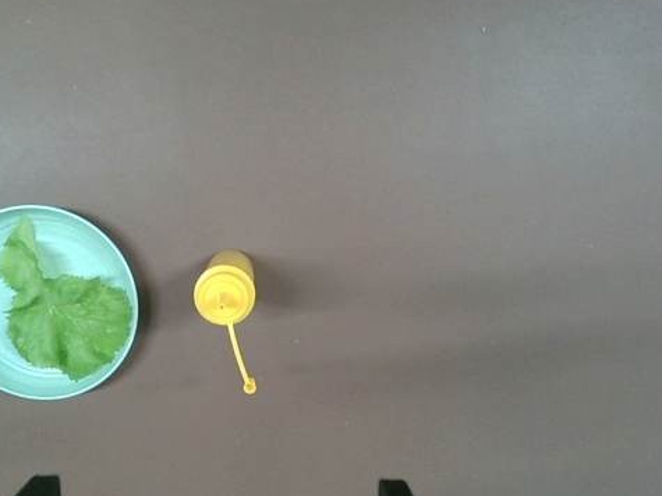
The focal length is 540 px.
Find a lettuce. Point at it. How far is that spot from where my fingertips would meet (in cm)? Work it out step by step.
Where the fingertips would meet: pixel (224, 491), depth ≈ 16.4 cm
Lettuce: pixel (68, 321), depth ≈ 54.8 cm
Ahead = object depth - fingertip depth = 54.8 - 16.4 = 38.4 cm
Right of the fingertips ≈ -18.4 cm
Down from the fingertips ≈ -3.3 cm
Distance = √(ahead² + right² + down²) = √(38.4² + (-18.4)² + (-3.3)²) = 42.7 cm
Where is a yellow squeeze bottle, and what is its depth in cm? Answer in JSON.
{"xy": [223, 289], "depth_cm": 40.7}
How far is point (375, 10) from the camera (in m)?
0.505
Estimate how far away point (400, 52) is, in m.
0.513
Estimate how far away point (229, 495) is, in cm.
60.6
